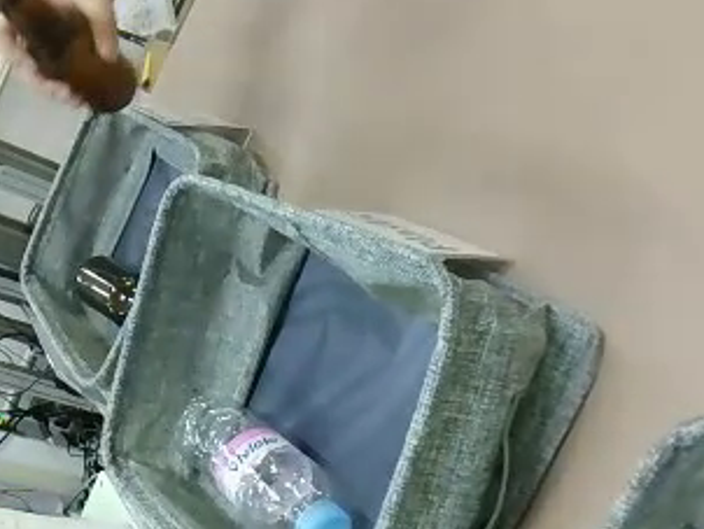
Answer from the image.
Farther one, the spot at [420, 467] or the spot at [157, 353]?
the spot at [157, 353]
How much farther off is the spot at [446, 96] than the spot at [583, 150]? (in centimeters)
about 10.3cm
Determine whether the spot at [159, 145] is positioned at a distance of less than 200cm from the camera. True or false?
true
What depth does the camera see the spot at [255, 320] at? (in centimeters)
about 60.6cm
